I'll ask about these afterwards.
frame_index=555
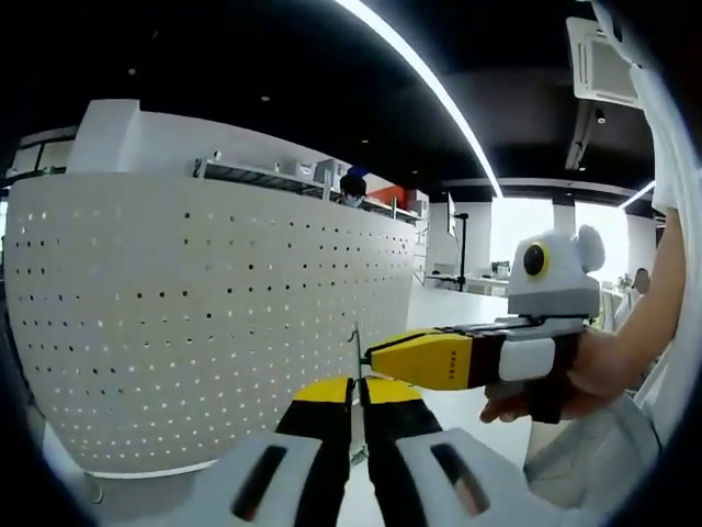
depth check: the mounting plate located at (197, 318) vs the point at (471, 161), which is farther The point at (471, 161).
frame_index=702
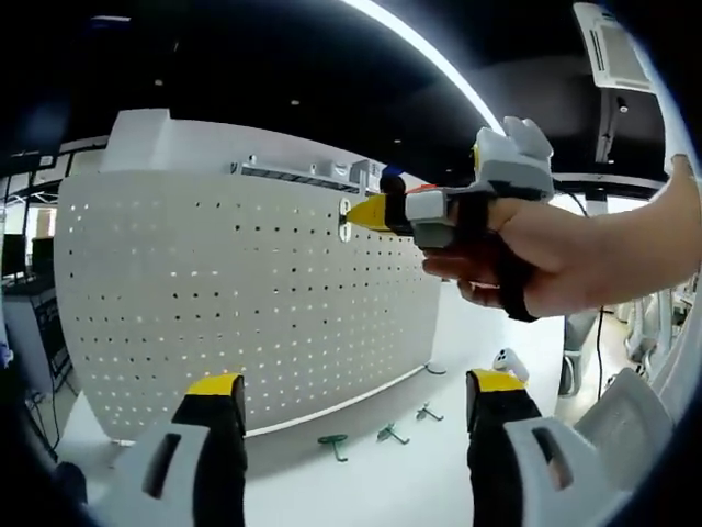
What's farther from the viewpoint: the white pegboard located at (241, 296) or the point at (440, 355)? The point at (440, 355).
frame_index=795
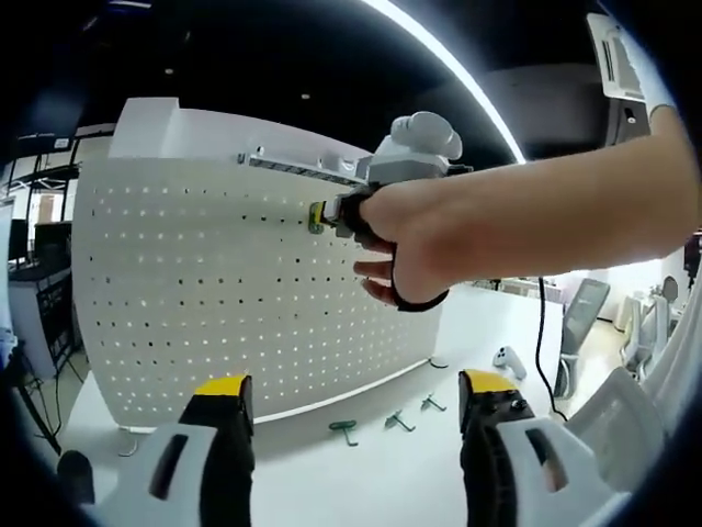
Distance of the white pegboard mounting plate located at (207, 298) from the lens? 9.2 inches.
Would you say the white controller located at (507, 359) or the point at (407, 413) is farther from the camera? The white controller located at (507, 359).
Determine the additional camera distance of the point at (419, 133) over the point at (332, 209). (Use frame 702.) 98.8 inches.
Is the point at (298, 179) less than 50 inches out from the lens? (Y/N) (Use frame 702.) N.
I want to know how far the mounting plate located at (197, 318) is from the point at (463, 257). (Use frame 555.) 88.0 inches.
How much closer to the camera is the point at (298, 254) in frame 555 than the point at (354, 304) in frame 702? 3.1 inches.
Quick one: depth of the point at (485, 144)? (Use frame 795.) 114.1 inches.
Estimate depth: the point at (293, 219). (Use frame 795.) 11.4 inches.
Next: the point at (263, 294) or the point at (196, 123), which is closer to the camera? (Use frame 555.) The point at (263, 294).
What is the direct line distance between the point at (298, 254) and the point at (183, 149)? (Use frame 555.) 106.5 inches.
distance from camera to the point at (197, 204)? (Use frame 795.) 8.4 inches.
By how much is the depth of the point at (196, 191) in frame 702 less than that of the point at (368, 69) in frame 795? 59.2 inches.
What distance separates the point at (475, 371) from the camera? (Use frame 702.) 3.9 inches.
